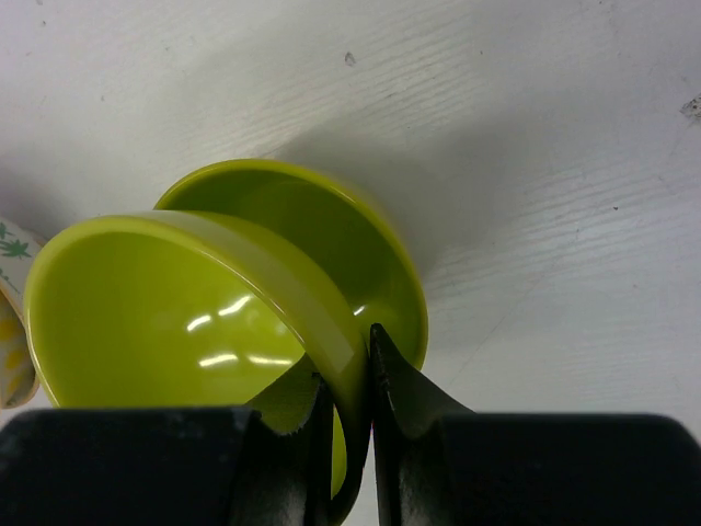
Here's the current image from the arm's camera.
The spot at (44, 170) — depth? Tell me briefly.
About 0.224 metres from the camera.
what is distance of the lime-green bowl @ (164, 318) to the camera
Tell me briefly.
0.163 metres from the camera.
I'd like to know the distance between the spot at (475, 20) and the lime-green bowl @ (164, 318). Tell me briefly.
roughly 0.154 metres
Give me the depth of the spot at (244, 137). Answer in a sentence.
It's about 0.186 metres away.
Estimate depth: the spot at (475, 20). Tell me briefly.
Close to 0.145 metres.
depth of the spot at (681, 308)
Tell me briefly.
0.167 metres, roughly.
